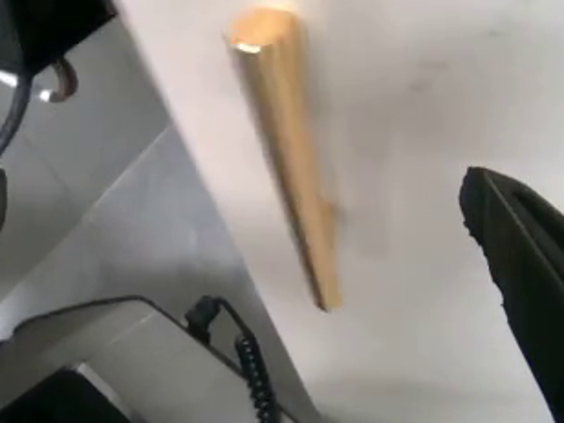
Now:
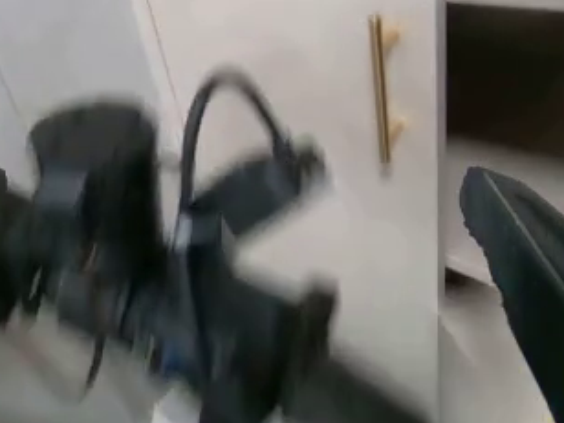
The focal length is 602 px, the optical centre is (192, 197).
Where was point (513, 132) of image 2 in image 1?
out of view
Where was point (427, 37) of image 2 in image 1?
out of view
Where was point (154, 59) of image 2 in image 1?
out of view
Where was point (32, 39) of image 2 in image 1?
out of view
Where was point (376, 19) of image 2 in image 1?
out of view
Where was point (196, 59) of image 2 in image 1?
out of view
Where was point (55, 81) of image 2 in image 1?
out of view
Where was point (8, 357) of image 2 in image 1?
out of view
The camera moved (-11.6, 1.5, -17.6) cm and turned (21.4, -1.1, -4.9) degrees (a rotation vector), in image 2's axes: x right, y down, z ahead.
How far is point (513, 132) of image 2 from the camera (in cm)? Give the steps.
Same point in image 1: out of view, so can't triangulate
Depth ~ 77.5 cm
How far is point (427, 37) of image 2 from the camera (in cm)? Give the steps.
Same point in image 1: out of view, so can't triangulate
Depth ~ 49.7 cm
